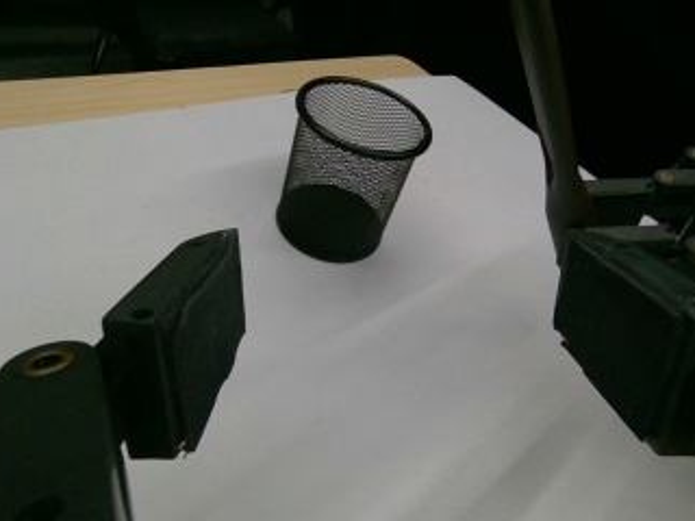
To reach the blade at pixel column 567, row 207, the cup at pixel column 363, row 131 would have to move horizontally in the image, toward the right.
Pushing the blade at pixel column 567, row 207 to the cup at pixel column 363, row 131 moves it, in depth from the camera, farther
